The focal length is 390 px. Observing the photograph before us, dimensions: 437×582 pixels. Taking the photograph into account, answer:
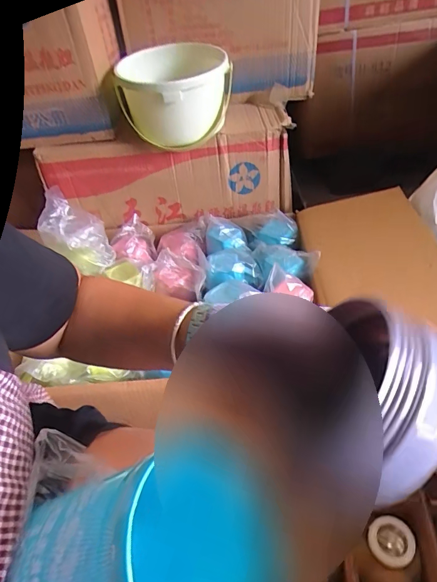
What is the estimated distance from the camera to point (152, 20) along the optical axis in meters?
0.850

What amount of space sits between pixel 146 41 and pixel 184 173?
0.292m

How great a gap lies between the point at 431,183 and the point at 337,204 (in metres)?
0.190

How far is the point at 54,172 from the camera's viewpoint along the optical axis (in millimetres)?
878

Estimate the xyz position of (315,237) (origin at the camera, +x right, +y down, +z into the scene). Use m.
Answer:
(0.232, -0.128, 0.941)

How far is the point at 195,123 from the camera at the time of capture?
2.541 feet

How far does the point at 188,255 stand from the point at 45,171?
0.370m

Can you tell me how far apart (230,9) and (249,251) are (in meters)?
0.557

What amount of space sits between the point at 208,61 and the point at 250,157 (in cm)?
20.9

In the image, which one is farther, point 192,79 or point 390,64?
point 390,64

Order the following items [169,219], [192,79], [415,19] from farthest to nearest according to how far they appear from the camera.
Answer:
[415,19] > [169,219] > [192,79]

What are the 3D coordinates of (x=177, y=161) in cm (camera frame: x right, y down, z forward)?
(-8.9, -28.2, 85.1)

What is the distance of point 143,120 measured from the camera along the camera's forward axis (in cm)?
79.3

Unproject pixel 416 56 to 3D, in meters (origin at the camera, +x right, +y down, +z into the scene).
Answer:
(0.570, -0.679, 1.134)

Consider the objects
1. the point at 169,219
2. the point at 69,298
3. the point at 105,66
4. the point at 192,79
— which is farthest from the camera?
the point at 169,219

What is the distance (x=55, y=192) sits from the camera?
0.837 metres

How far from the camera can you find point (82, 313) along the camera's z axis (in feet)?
1.305

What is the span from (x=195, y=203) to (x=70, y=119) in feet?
1.036

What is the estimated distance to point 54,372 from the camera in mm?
664

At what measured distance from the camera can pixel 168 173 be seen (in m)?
0.874

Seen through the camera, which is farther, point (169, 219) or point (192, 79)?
point (169, 219)

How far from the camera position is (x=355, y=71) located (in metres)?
1.363

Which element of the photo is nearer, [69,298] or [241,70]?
[69,298]
